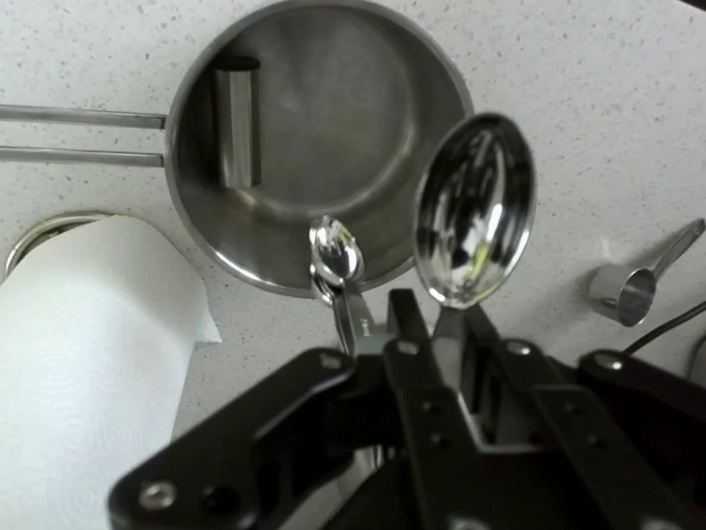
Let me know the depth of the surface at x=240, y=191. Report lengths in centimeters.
40cm.
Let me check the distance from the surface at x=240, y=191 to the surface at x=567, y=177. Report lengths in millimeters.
261mm.
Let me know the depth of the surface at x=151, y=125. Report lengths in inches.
15in.
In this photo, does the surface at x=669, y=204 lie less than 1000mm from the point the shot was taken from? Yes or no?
Yes.
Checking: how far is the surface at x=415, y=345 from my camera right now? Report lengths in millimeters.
129mm.
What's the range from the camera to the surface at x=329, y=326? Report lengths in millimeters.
481mm.
